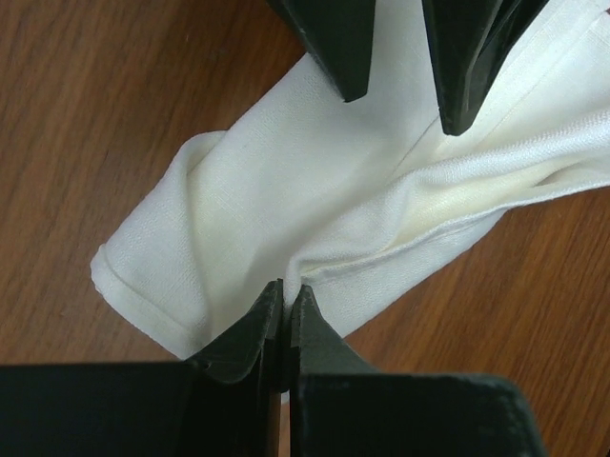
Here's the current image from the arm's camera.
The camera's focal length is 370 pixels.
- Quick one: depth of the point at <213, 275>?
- 16.1 cm
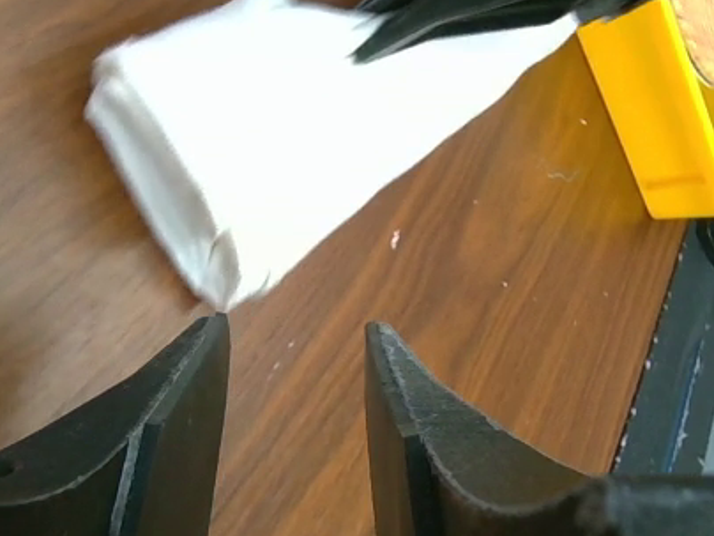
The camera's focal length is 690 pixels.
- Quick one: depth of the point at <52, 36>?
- 19.2 cm
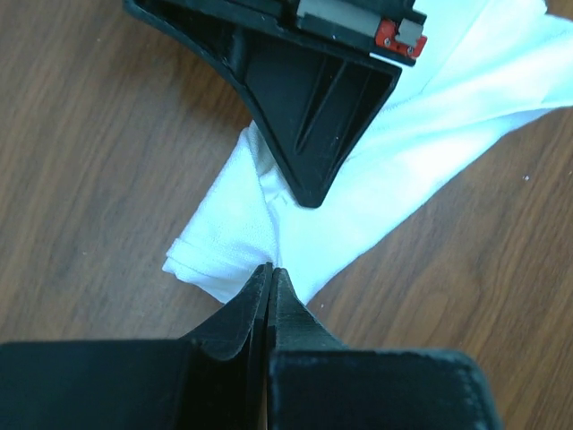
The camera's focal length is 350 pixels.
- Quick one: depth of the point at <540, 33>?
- 19.8 cm
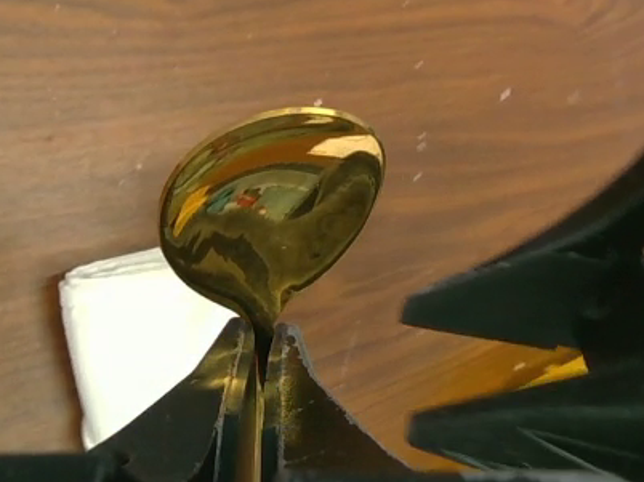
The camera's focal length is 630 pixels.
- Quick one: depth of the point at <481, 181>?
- 43.2 cm
